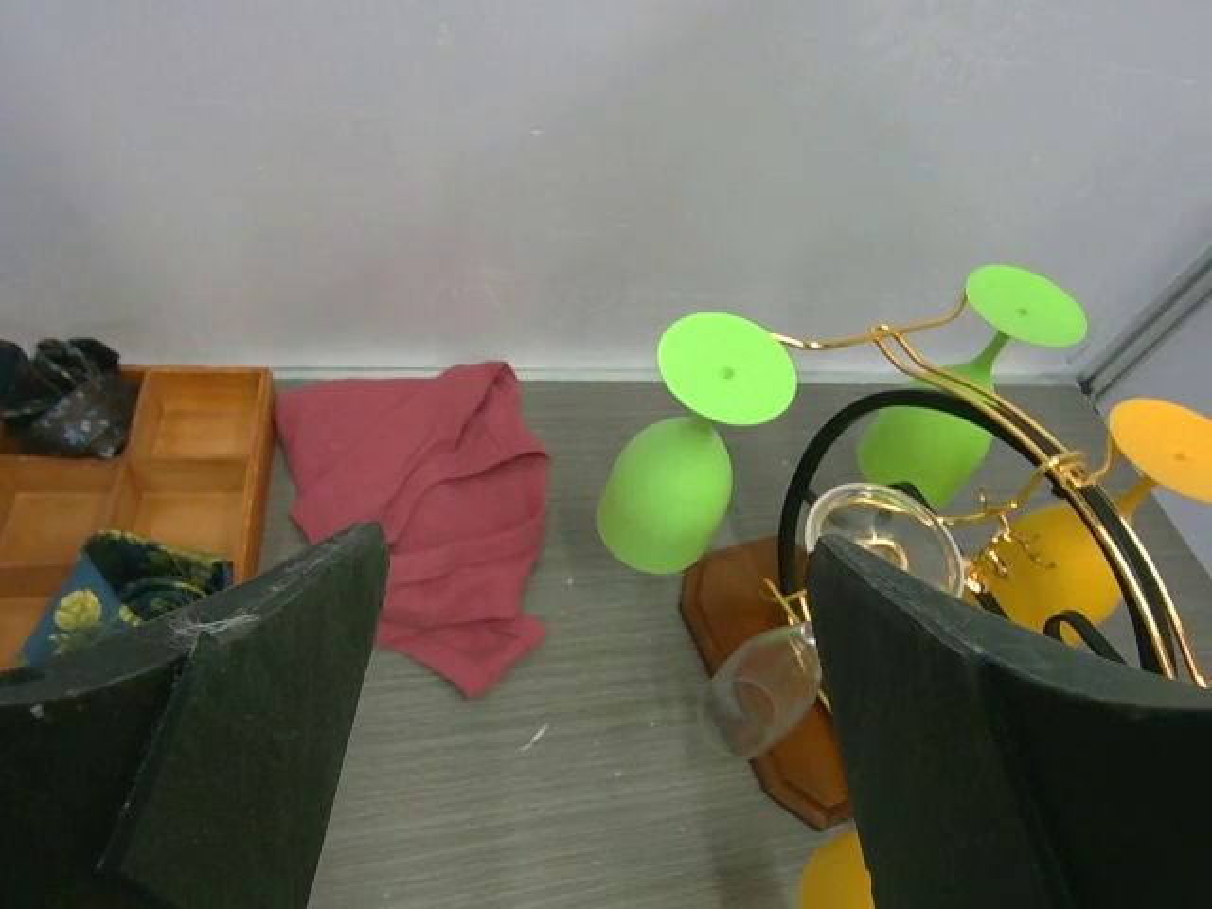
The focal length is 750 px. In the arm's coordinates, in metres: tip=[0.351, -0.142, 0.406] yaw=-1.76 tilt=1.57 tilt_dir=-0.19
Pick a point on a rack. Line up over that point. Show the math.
Rack: at (726, 606)
Spot straight below the gripper: (479, 888)
Gap right in the image ≈ 0.167 m
Gap up in the image ≈ 0.195 m
Image right, in the arm's axes = (cos(yaw), sin(yaw)) = (cos(-1.76), sin(-1.76)) = (-0.188, -0.982)
Image up, in the arm's axes = (-sin(yaw), cos(yaw)) = (0.982, -0.188)
Move = gap right × image right + gap up × image up = 0.167 × (-0.188, -0.982) + 0.195 × (0.982, -0.188) = (0.160, -0.201) m
Target = tip + move = (0.351, -0.142) + (0.160, -0.201) = (0.511, -0.343) m
Length of the move = √(0.160² + (-0.201)²) = 0.257 m
Lined up already (within 0.02 m)? 0.257 ≥ 0.02, so no
